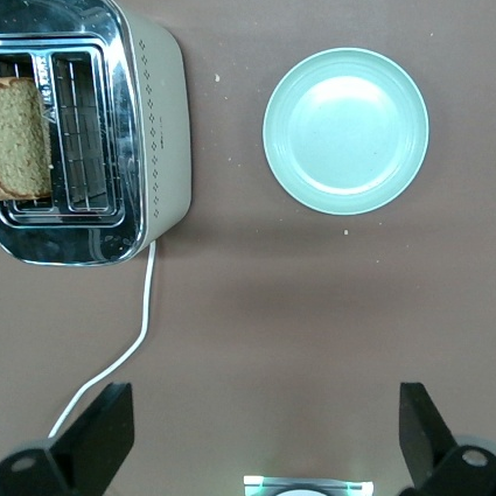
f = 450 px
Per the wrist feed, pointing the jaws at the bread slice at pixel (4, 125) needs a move up.
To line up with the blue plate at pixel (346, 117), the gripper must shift right.
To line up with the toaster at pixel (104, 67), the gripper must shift left.
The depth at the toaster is 381 mm.
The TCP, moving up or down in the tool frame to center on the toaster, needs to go 173 mm up.
